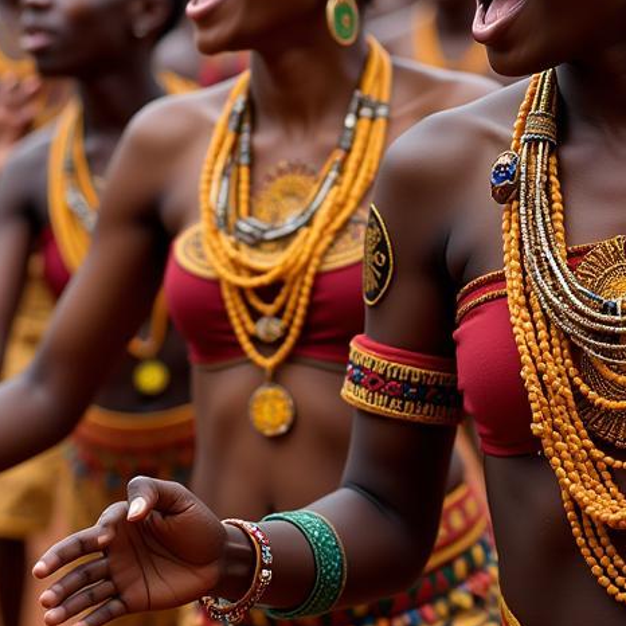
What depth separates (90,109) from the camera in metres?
5.70

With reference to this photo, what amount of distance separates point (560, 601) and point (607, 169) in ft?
1.97

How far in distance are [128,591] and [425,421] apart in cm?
57

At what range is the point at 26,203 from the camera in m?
5.45

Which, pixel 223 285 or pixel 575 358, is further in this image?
pixel 223 285

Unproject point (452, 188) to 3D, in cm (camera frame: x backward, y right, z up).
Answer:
(-317, 20, 18)

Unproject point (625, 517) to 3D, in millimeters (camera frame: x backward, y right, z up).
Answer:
(-2928, 413, -271)

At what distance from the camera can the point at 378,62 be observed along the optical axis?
14.5 ft

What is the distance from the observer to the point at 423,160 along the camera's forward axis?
321cm

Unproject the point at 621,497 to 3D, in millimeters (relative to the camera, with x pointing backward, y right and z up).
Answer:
(-2949, 411, -246)

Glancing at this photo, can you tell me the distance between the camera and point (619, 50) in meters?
3.09

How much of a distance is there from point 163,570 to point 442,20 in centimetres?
783

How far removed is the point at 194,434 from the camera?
5.52m

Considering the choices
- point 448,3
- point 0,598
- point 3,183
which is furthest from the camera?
point 448,3

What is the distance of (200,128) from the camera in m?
4.43

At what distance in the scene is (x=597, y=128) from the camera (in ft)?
10.3

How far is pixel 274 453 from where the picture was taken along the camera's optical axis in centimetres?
409

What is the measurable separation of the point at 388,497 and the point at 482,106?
598 millimetres

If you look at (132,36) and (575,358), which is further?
(132,36)

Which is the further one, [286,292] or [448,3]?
[448,3]

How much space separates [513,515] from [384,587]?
0.31m

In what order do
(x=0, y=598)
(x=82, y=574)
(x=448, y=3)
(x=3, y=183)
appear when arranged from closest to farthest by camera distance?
(x=82, y=574), (x=3, y=183), (x=0, y=598), (x=448, y=3)

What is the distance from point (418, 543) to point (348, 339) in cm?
80
